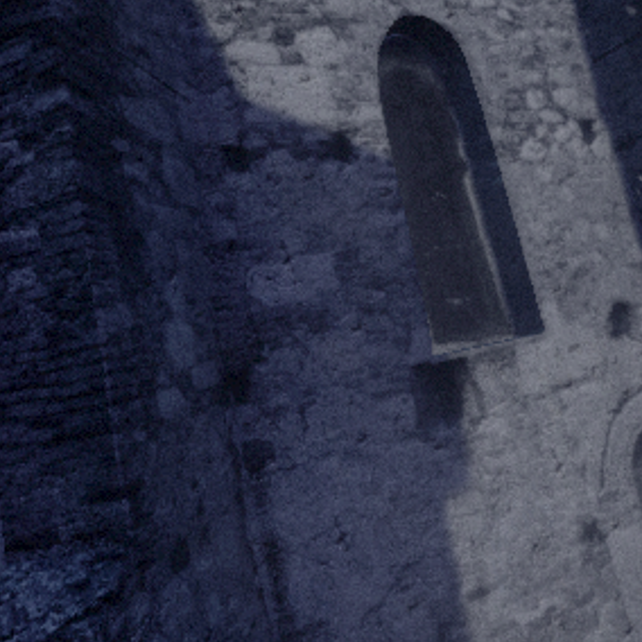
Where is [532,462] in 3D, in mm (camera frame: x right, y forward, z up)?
(1526, 5320, -987)

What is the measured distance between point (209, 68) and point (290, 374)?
2.09 m

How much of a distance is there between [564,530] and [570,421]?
0.77 m

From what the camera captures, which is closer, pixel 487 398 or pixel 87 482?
pixel 87 482

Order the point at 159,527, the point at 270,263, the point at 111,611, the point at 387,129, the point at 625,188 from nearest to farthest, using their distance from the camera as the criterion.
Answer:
the point at 111,611, the point at 159,527, the point at 270,263, the point at 387,129, the point at 625,188

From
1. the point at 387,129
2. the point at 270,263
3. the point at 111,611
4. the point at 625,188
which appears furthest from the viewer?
the point at 625,188

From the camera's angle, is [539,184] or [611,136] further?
[611,136]

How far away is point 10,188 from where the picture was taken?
10.9 feet

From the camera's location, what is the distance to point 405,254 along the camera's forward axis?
5.12m

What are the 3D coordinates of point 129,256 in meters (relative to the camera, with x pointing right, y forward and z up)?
(-0.94, 3.58, 0.33)

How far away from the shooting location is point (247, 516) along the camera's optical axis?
14.5 ft

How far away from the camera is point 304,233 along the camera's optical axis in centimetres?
482

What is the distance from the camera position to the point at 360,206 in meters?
5.02

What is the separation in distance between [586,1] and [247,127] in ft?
11.3

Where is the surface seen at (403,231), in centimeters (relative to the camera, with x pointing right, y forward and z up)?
(60, 513, 66)

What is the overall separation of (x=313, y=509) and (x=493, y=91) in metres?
3.48

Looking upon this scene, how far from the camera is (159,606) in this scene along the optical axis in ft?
10.8

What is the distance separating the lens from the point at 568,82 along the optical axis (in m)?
5.97

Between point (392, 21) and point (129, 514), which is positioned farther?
point (392, 21)

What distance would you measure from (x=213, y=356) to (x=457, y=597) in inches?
90.3

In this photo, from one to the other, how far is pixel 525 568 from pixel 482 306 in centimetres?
190

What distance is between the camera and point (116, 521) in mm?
3119

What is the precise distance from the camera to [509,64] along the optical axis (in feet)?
18.8
